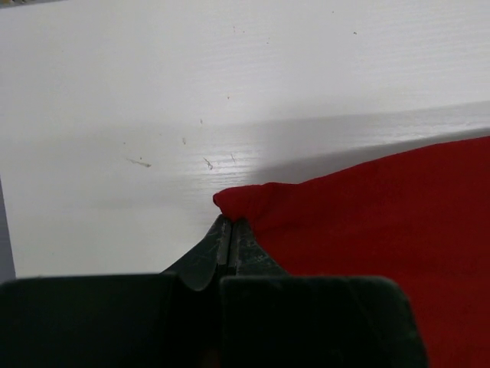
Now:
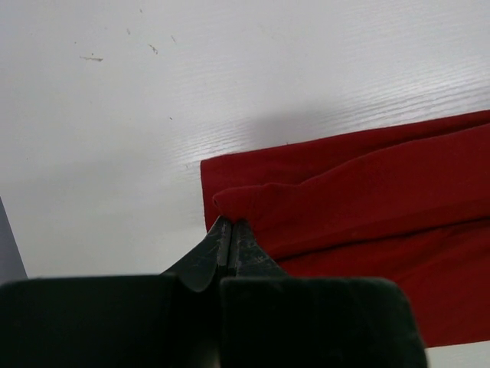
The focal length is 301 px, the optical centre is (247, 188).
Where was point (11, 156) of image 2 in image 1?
[35, 248]
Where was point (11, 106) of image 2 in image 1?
[45, 197]
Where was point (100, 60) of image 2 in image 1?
[148, 165]
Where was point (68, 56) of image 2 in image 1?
[114, 155]
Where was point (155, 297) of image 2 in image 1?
on the gripper
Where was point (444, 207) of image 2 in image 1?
out of view
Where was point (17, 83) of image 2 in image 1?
[55, 174]
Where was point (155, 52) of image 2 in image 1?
[211, 168]
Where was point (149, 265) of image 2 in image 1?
out of view
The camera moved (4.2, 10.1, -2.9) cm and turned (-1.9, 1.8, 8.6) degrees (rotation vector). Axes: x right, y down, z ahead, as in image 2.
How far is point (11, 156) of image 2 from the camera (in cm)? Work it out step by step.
Same point in image 1: (35, 248)
Lens distortion: small
With the camera's turn undone = (35, 248) rotated by (1.9, -1.8, -8.6) degrees = (33, 271)
Disparity in y = 271 − 156 = 115 px
Pixels from centre = 271 − 188 = 83 px
Depth = (focal length × move down − pixels from centre × move ahead) ÷ disparity = (301 × 10.1 − 83 × (-2.9)) ÷ 115 = (3040.1 − (-240.7)) ÷ 115 = 3280.8 ÷ 115 = 28.5 cm
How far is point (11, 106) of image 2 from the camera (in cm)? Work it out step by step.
Same point in image 1: (45, 197)
Lens distortion: small
With the camera's turn undone = (45, 197) rotated by (1.9, -1.8, -8.6) degrees = (34, 219)
Disparity in y = 219 − 106 = 113 px
Pixels from centre = 219 − 188 = 31 px
Depth = (focal length × move down − pixels from centre × move ahead) ÷ disparity = (301 × 10.1 − 31 × (-2.9)) ÷ 113 = (3040.1 − (-89.9)) ÷ 113 = 3130 ÷ 113 = 27.7 cm
